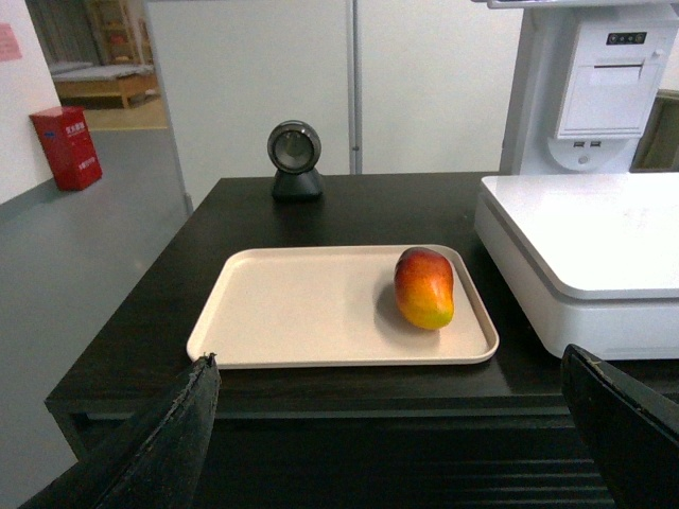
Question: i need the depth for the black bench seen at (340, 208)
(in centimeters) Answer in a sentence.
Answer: Seen from the camera, the black bench seen at (340, 208) lies at a depth of 73.2 cm.

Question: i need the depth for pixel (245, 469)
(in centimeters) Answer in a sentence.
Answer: Seen from the camera, pixel (245, 469) lies at a depth of 40.3 cm.

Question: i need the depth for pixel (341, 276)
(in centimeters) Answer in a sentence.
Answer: Seen from the camera, pixel (341, 276) lies at a depth of 54.1 cm.

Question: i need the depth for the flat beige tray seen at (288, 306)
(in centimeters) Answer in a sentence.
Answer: Seen from the camera, the flat beige tray seen at (288, 306) lies at a depth of 49.0 cm.

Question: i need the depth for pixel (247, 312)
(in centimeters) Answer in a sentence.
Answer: Seen from the camera, pixel (247, 312) lies at a depth of 48.1 cm.

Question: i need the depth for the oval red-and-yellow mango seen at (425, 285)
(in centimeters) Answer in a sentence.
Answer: Seen from the camera, the oval red-and-yellow mango seen at (425, 285) lies at a depth of 42.4 cm.

